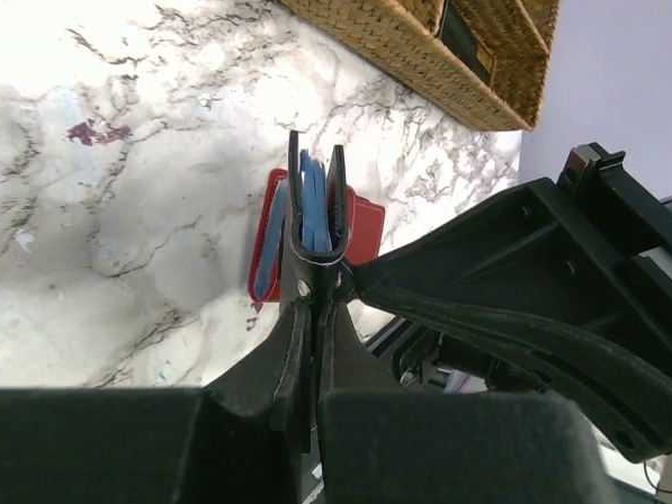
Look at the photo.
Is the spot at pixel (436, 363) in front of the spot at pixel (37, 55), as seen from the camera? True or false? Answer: False
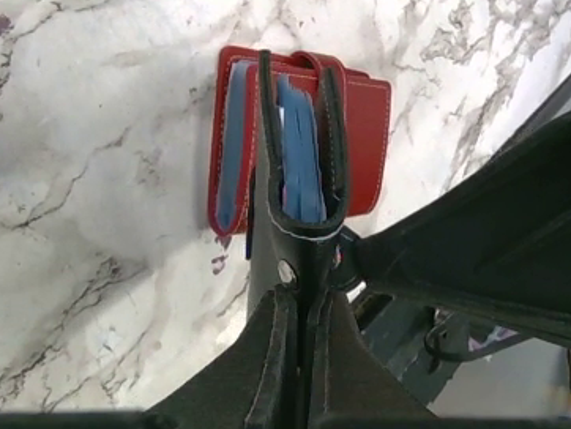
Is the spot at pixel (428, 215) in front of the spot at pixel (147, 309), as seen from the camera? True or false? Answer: True
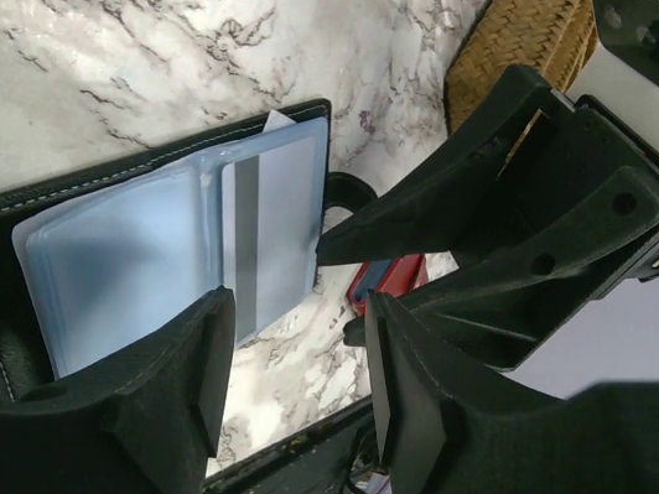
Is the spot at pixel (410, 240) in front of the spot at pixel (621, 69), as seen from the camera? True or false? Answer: False
